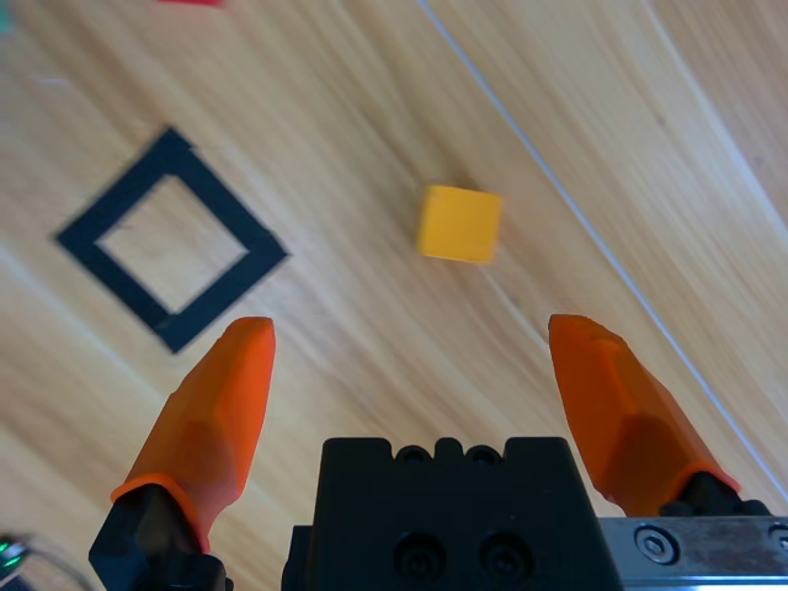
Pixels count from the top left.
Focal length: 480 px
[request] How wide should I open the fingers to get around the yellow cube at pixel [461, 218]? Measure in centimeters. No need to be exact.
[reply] 4 cm
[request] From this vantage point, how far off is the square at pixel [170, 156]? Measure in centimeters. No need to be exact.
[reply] 28 cm
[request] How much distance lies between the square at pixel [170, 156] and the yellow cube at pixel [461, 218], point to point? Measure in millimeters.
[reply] 175 mm
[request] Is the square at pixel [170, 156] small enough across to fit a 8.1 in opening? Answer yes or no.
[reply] yes
